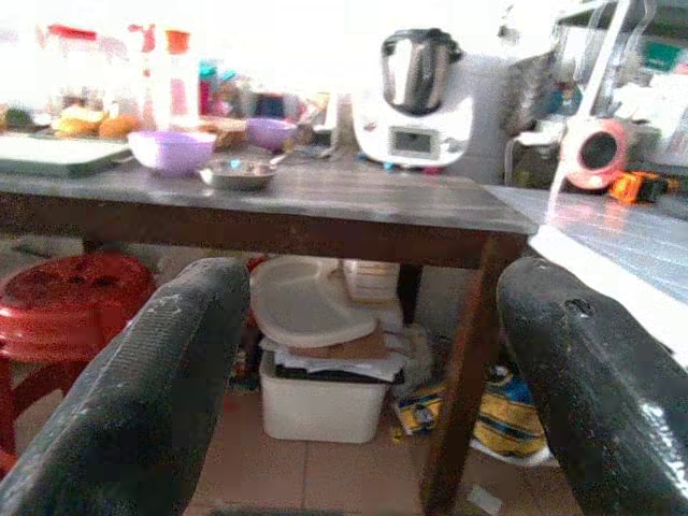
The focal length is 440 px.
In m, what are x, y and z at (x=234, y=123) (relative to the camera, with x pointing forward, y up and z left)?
(1.035, 0.318, 0.270)

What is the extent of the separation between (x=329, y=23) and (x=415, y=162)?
19.71 inches

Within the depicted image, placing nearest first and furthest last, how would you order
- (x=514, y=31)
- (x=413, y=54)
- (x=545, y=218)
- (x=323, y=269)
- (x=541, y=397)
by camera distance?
(x=541, y=397) < (x=545, y=218) < (x=413, y=54) < (x=514, y=31) < (x=323, y=269)

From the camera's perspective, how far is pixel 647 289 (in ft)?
1.516

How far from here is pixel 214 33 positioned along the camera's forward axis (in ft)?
3.910

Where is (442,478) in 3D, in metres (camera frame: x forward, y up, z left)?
(0.935, -0.481, -0.203)

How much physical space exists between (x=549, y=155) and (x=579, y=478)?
1102 millimetres

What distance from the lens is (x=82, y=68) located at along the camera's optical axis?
117.9 cm

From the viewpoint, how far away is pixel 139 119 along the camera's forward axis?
40.06 inches

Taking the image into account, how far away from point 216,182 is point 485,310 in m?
0.502

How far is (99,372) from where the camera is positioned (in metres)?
0.060

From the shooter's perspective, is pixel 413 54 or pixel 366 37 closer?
pixel 413 54

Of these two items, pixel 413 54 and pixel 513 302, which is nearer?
pixel 513 302

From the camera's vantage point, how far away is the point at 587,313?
0.237 feet

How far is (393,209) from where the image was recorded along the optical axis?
687mm

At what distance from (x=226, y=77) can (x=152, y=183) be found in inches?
24.69

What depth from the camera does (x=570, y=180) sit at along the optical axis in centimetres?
98.1

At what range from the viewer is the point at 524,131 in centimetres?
113.5

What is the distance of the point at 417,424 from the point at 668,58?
1122 millimetres

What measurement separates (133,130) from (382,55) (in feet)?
2.028

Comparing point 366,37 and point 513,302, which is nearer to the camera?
point 513,302

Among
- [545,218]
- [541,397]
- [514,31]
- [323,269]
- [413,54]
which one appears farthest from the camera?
[323,269]

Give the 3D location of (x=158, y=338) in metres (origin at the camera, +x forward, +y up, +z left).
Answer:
(0.065, -0.012, 0.028)
